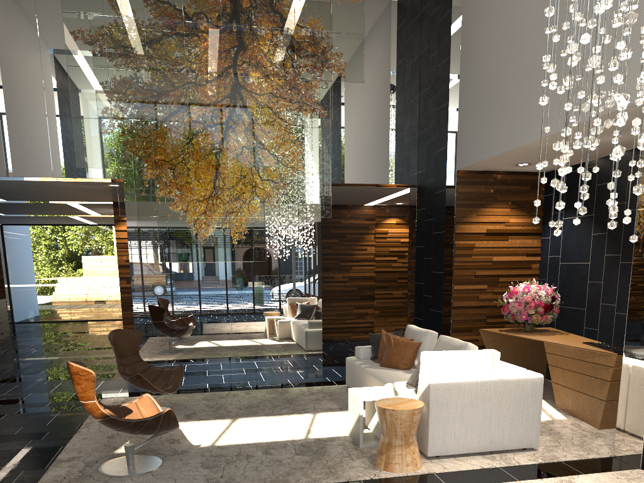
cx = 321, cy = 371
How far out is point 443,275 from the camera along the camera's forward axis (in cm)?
766

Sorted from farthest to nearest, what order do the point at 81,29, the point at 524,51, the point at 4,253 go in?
the point at 4,253 → the point at 81,29 → the point at 524,51

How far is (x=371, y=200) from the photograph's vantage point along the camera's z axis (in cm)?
1039

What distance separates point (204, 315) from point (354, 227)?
4521 mm

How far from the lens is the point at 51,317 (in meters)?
16.1

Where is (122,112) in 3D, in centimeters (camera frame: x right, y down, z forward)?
(-241, -314, 656)

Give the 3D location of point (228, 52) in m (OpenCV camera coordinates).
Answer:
(-1.15, -3.93, 6.68)

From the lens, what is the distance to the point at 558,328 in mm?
7234

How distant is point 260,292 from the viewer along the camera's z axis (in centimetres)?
822

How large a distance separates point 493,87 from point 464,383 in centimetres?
378

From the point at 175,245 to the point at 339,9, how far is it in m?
3.63

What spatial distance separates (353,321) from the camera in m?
11.6

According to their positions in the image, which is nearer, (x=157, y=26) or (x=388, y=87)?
(x=157, y=26)

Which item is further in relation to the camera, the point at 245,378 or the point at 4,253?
the point at 4,253

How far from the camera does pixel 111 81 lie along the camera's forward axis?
255 inches

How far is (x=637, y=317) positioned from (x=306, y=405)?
343 cm

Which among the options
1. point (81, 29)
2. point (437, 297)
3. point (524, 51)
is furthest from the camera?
point (437, 297)

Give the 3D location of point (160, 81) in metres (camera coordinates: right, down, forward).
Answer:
(-1.97, -3.52, 6.58)

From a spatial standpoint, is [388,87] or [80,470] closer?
[80,470]

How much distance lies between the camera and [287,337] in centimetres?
843

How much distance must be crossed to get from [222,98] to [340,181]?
2.13m

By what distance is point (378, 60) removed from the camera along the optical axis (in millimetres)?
7937

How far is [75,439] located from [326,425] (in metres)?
2.41
